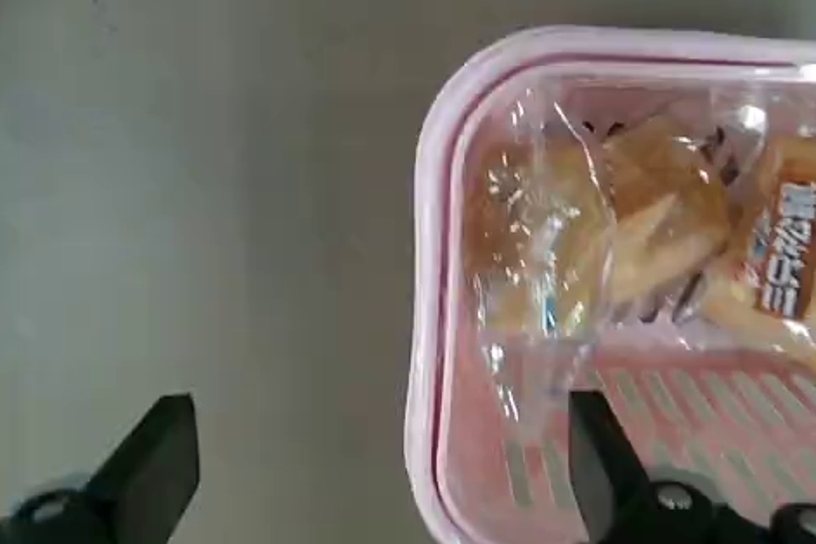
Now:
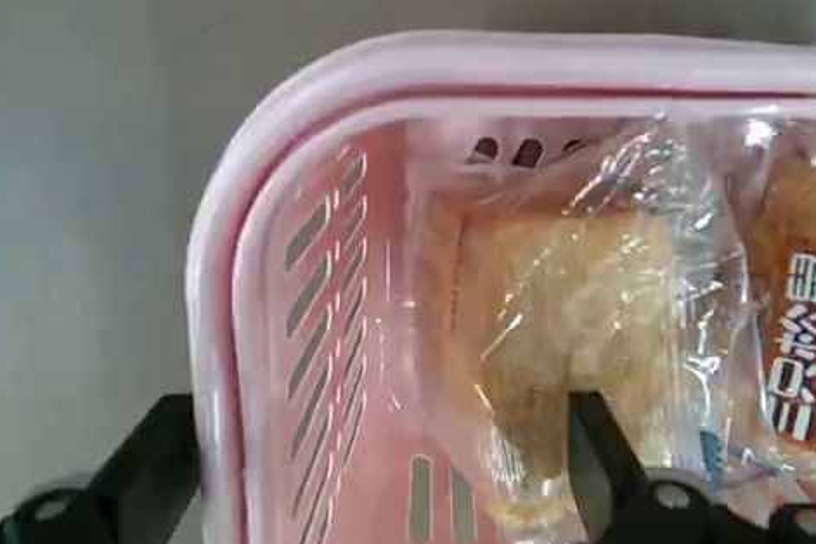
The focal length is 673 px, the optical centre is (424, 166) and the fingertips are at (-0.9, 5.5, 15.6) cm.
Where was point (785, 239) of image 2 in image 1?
[777, 176]
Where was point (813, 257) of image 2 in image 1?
[796, 186]
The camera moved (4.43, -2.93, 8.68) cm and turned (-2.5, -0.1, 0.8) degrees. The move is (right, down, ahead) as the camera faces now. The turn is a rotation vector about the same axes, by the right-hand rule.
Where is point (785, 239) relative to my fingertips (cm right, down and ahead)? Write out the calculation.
Match in image 1: (777, 176)
Lens distortion: small
With the camera's turn undone = (777, 176) rotated by (2.5, 0.1, -0.8) degrees = (779, 142)
Shift in y = 142 - 239 = -97 px
Pixels from centre = 142 - 166 = -24 px
Depth = (focal length × move down - pixels from centre × move ahead) / shift = (673 × (-2.93) - (-24) × 8.68) / (-97) = (-1971.89 - (-208.32)) / (-97) = -1763.57 / (-97) = 18.2 cm
Right of the camera = (x - centre x) × depth / focal length = (785 - 424) × 18.2 / 673 = 9.8 cm
Down from the camera = (y - centre y) × depth / focal length = (239 - 166) × 18.2 / 673 = 2.0 cm
From the fingertips = (right, down, depth) - fingertips = (9.8, 2.0, 18.2) - (-0.9, 5.5, 15.6) = (10.7, -3.5, 2.6) cm
Between the fingers? no
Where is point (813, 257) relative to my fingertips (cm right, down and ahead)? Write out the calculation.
Match in image 1: (796, 186)
Lens distortion: small
With the camera's turn undone = (796, 186) rotated by (2.5, 0.1, -0.8) degrees = (798, 151)
Shift in y = 151 - 257 = -106 px
Pixels from centre = 151 - 166 = -15 px
Depth = (focal length × move down - pixels from centre × move ahead) / shift = (673 × (-2.93) - (-15) × 8.68) / (-106) = (-1971.89 - (-130.2)) / (-106) = -1841.69 / (-106) = 17.4 cm
Right of the camera ≈ 10.2 cm
Down from the camera ≈ 2.4 cm
From the fingertips = (right, down, depth) - fingertips = (10.2, 2.4, 17.4) - (-0.9, 5.5, 15.6) = (11.1, -3.1, 1.8) cm
Between the fingers? no
